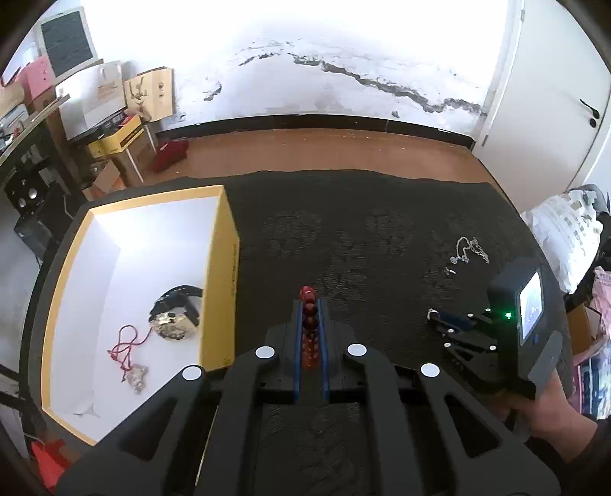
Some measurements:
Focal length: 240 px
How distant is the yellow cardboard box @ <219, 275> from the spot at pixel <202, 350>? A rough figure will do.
9 cm
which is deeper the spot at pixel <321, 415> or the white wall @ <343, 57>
The white wall @ <343, 57>
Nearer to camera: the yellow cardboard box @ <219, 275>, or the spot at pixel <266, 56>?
The yellow cardboard box @ <219, 275>
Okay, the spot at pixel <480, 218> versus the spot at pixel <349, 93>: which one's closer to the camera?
The spot at pixel <480, 218>
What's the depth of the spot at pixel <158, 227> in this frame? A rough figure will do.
30 cm
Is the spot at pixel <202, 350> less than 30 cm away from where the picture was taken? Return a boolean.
True
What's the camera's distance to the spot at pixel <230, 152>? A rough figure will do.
129 cm
